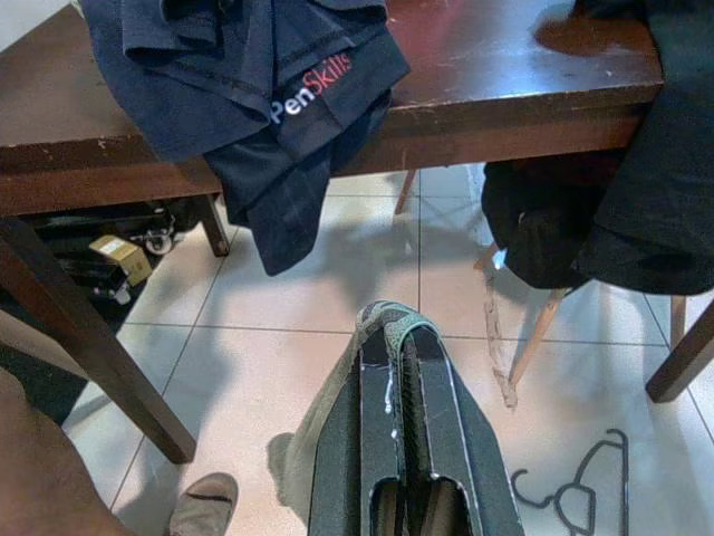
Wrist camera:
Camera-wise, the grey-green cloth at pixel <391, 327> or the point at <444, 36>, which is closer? Pretty sure it's the grey-green cloth at pixel <391, 327>.
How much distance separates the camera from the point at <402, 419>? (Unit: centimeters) 7.9 cm from the camera.
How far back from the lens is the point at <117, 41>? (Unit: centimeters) Around 32.0 cm.
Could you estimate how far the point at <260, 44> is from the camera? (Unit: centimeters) Close to 30.6 cm.
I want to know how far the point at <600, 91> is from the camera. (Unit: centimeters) 39.1 cm.
